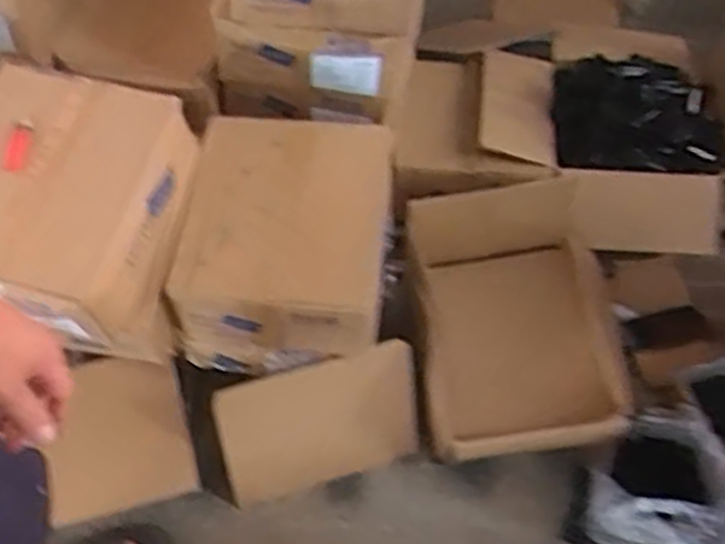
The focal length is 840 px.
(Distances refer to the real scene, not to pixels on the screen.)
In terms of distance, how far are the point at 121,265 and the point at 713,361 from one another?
1029 mm

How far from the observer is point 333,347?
1188 millimetres

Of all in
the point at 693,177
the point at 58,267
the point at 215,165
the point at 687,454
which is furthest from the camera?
the point at 693,177

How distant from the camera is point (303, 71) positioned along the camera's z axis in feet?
4.163

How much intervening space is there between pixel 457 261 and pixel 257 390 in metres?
0.459

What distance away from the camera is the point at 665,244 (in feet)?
5.120

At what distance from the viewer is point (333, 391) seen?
1.217m

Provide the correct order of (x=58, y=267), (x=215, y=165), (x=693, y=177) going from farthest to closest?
1. (x=693, y=177)
2. (x=215, y=165)
3. (x=58, y=267)

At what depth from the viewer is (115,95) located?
3.572 ft

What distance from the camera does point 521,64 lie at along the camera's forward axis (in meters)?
1.734

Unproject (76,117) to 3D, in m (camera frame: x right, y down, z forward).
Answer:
(-0.385, -0.208, 1.095)

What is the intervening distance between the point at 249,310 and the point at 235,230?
0.414 feet

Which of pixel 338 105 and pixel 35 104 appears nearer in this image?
pixel 35 104

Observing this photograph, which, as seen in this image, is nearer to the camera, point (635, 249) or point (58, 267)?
point (58, 267)

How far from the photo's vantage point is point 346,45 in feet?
4.033

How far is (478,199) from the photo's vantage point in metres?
1.405

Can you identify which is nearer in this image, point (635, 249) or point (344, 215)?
point (344, 215)

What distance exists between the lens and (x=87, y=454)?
3.929 ft

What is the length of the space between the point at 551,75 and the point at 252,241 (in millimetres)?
830

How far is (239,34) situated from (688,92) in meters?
0.936

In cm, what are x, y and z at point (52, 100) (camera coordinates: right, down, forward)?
(-42.4, -23.4, 110.7)

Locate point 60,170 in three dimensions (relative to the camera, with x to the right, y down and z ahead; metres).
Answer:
(-0.403, -0.135, 1.088)

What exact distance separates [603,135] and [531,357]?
501mm
